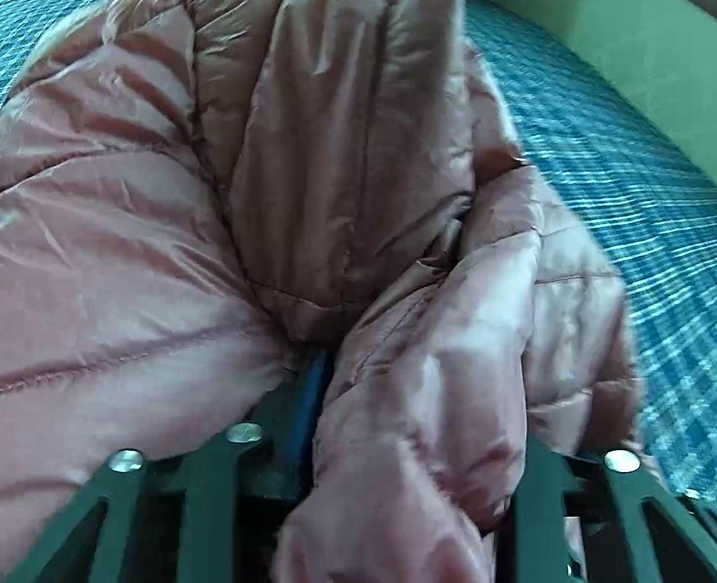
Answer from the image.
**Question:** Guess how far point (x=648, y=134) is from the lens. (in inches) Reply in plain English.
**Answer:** Looking through the camera, point (x=648, y=134) is about 21.6 in away.

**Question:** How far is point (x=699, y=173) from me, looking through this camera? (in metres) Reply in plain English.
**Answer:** Point (x=699, y=173) is at a depth of 0.545 m.

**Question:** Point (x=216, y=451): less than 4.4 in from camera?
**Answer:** yes

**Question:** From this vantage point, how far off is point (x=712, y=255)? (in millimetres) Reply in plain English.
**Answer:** Measured from the camera, point (x=712, y=255) is 361 mm away.

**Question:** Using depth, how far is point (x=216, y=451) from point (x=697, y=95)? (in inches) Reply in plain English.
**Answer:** The distance of point (x=216, y=451) from point (x=697, y=95) is about 36.9 in.

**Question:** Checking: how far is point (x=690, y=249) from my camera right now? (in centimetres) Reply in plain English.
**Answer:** The depth of point (x=690, y=249) is 35.0 cm.

